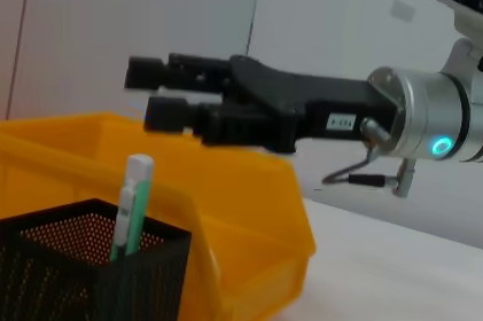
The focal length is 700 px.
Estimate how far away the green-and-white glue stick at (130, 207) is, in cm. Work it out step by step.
Physical span ≈ 1.5 cm
Opposite edges: (118, 205), (146, 210)
Span in pixels = √((146 - 118)² + (210 - 205)²) = 28 px
Distance from the camera = focal length · physical span / span in pixels = 700 · 1.5 / 28 = 37.5 cm
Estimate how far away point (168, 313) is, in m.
0.379
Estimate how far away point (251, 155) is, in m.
0.560
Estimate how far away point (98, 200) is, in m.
0.412
